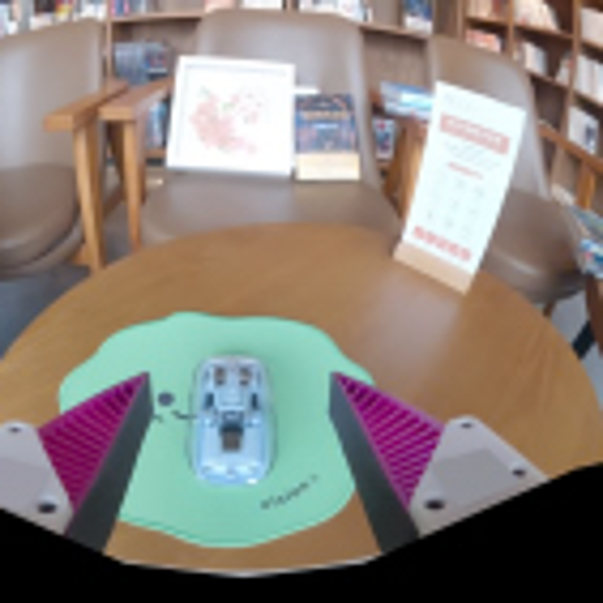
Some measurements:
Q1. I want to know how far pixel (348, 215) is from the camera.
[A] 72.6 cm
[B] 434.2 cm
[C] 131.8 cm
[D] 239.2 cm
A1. [A]

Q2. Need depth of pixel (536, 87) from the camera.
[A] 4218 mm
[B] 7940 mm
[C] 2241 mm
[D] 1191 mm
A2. [C]

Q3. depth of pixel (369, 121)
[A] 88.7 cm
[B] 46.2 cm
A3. [A]

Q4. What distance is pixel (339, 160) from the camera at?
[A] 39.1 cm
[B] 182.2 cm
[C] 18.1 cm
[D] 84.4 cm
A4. [D]

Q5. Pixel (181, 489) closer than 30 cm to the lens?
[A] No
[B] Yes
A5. [B]

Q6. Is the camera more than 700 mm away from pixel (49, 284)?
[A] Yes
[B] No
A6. [A]

